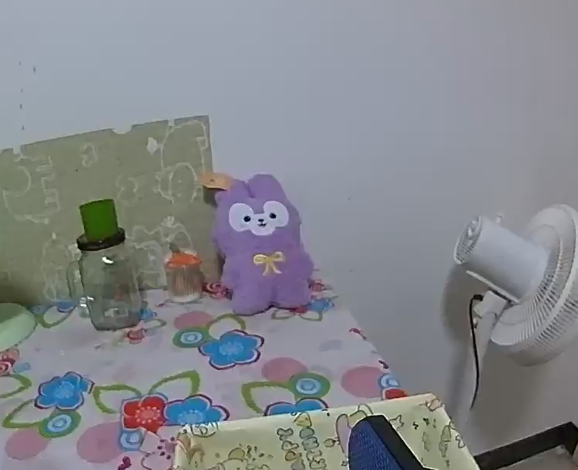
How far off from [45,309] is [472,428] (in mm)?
1078

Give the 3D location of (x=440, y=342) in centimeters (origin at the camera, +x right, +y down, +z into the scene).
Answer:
(33.7, 22.0, 98.0)

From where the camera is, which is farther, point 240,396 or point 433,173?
point 433,173

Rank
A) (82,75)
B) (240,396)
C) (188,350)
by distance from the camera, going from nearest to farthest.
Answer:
(240,396) → (188,350) → (82,75)

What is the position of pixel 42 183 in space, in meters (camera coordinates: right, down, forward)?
(-0.401, -0.093, 0.706)

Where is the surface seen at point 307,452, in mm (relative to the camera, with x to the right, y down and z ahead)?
(20, 158, 326)

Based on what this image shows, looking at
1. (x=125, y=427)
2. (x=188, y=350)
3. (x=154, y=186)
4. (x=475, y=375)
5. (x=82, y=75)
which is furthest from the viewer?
(x=475, y=375)

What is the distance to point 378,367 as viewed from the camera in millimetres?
548

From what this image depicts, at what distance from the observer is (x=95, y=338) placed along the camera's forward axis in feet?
2.070

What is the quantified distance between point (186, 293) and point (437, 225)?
1.627 feet

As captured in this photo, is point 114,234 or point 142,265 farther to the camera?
point 142,265

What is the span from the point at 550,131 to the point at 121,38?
0.866 m

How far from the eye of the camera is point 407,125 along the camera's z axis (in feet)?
2.727

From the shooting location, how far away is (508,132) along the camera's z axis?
0.885 metres

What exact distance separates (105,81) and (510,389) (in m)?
1.164

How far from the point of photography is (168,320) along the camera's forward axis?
0.677 m

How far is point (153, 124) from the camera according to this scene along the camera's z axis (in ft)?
2.388

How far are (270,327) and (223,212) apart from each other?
7.73 inches

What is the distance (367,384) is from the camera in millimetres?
516

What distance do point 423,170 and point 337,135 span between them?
0.602 ft

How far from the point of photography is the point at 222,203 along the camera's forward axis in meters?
0.740

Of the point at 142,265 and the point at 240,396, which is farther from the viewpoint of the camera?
the point at 142,265

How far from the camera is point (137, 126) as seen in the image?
722 mm
